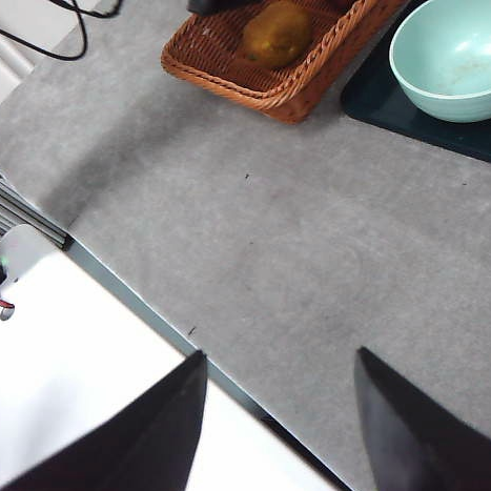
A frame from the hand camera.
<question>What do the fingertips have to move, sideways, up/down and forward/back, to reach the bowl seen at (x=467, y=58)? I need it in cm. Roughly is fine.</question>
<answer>right 16 cm, up 8 cm and forward 34 cm</answer>
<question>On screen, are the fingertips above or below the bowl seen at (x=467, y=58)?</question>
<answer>below</answer>
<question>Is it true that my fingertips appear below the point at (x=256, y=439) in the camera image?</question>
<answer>no</answer>
